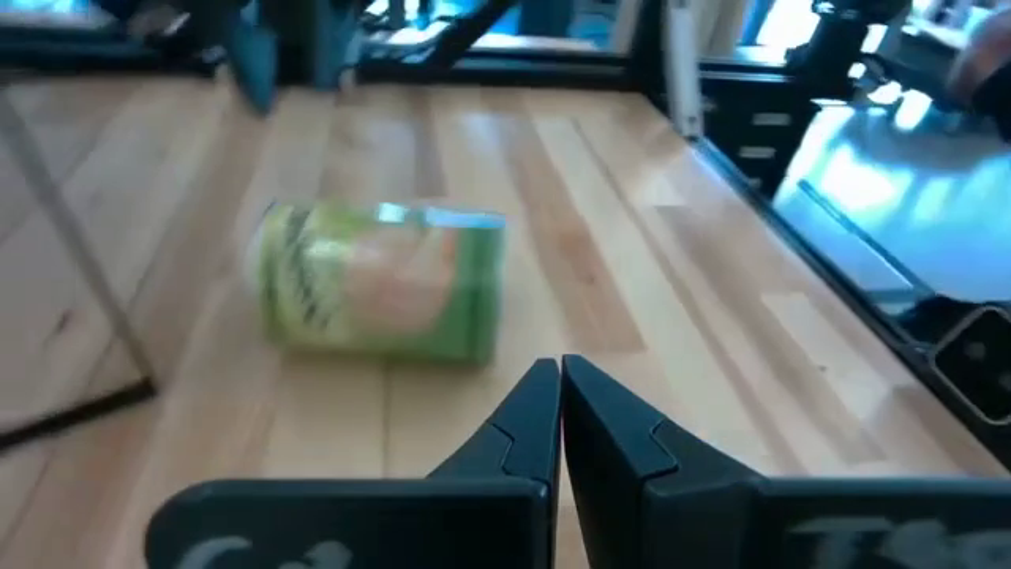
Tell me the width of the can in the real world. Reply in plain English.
The span of the can from edge to edge is 67 mm.
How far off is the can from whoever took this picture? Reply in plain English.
From where the picture was taken, the can is about 208 mm away.
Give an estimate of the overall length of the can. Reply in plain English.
Tip to tip, the can measures about 103 mm.
